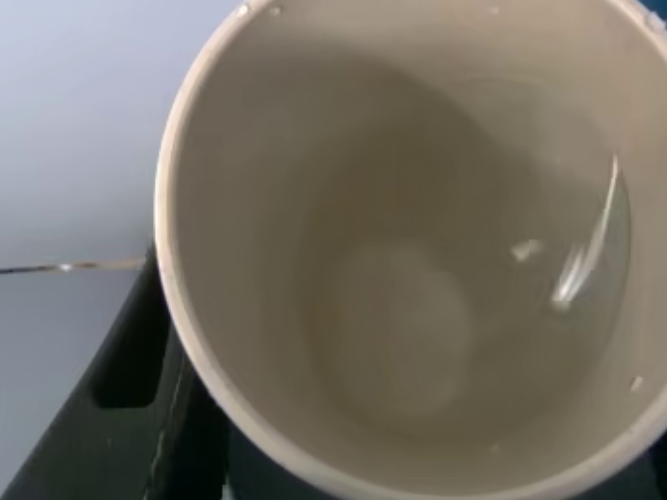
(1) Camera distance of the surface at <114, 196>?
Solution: 0.39 m
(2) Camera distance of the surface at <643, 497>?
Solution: 0.24 m
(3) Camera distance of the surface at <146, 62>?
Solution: 0.31 m
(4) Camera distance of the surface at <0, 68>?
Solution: 0.28 m
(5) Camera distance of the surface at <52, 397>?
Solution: 0.39 m
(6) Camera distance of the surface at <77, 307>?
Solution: 0.43 m
